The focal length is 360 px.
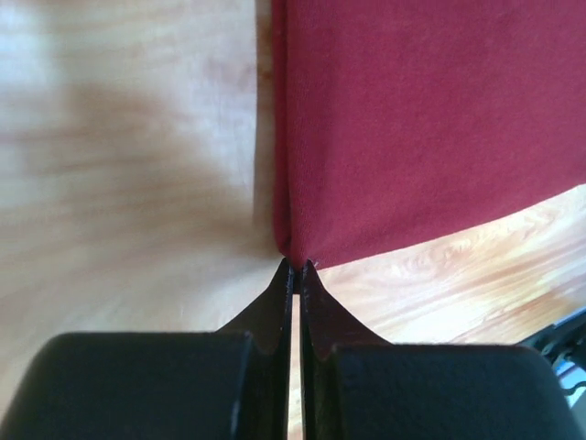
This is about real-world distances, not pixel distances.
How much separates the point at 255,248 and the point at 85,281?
0.059 m

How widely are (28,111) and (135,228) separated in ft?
0.140

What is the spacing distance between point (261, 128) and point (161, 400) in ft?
0.331

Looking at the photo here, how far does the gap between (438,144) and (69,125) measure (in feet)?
0.454

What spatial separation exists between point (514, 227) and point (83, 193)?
0.254m

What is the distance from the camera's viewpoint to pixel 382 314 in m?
0.215

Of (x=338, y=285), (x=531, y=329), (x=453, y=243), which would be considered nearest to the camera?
(x=338, y=285)

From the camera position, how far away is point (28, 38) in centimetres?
8.1

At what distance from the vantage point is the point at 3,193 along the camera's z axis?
0.093 m

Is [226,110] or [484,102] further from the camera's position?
[484,102]

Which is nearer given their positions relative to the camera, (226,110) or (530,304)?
(226,110)

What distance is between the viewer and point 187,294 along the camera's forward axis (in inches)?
5.41

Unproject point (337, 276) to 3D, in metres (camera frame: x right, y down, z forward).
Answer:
(0.019, 0.026, 0.176)

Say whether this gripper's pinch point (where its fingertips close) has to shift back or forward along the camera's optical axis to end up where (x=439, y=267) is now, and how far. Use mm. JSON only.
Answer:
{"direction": "forward", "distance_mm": 72}

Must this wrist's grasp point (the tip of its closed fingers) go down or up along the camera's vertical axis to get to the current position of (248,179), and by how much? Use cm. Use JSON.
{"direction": "up", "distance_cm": 3.6}

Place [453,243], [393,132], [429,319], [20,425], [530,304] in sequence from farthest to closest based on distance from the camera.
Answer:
[530,304] → [429,319] → [453,243] → [393,132] → [20,425]

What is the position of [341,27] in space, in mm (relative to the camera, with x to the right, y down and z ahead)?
(14, -62, 113)

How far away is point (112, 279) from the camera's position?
119 millimetres

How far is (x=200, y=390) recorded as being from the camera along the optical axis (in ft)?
0.100

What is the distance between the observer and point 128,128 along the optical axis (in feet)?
0.327

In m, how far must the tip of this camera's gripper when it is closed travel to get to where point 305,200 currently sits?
0.032

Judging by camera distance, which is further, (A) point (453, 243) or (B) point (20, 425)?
(A) point (453, 243)

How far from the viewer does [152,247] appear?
121 mm

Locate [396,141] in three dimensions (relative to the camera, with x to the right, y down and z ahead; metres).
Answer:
(0.039, -0.033, 0.145)

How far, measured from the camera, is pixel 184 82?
0.332 ft

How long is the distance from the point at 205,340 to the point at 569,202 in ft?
1.045

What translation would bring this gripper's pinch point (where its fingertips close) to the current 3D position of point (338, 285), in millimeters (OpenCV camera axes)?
(21, 11, 31)
